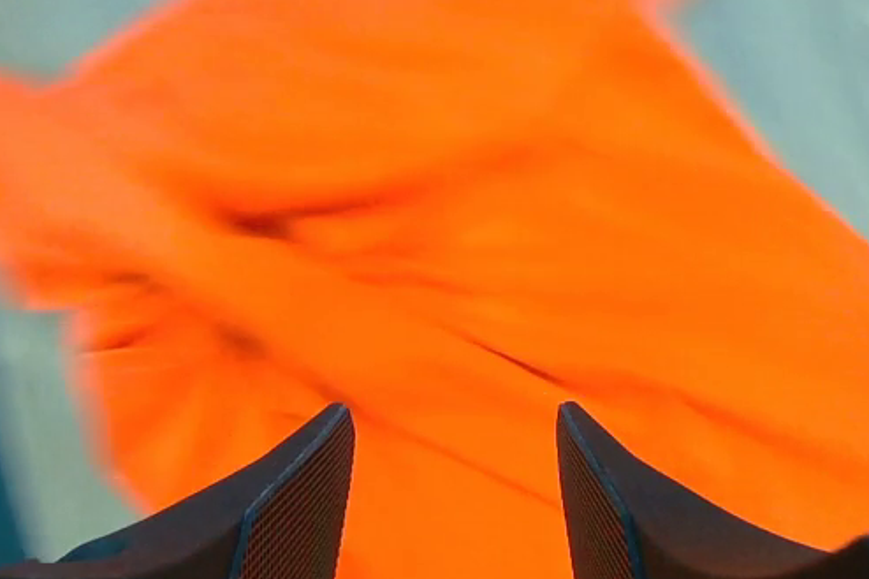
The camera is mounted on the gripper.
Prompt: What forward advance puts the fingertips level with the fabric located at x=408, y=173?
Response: 17.9cm

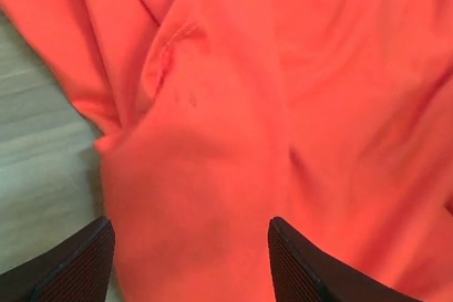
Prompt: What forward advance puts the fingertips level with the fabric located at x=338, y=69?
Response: 14.4cm

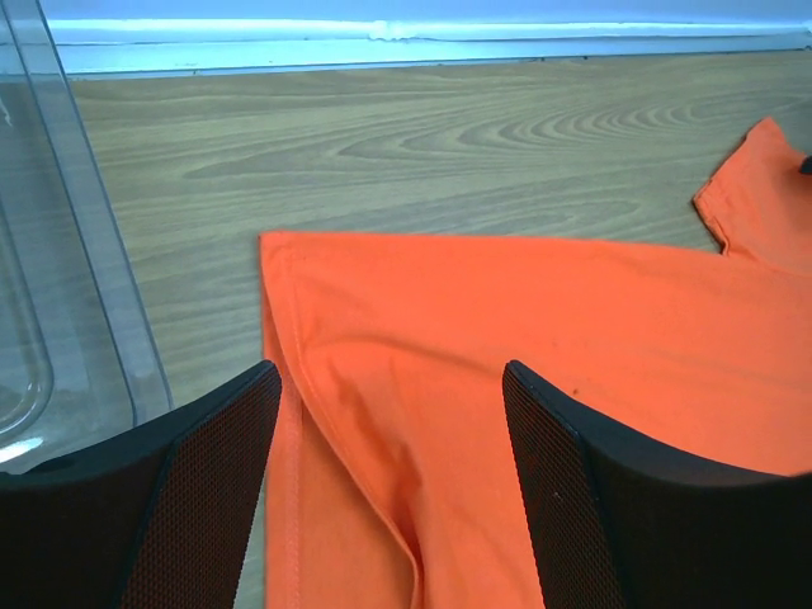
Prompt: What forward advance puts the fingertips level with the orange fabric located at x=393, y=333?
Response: 10.5cm

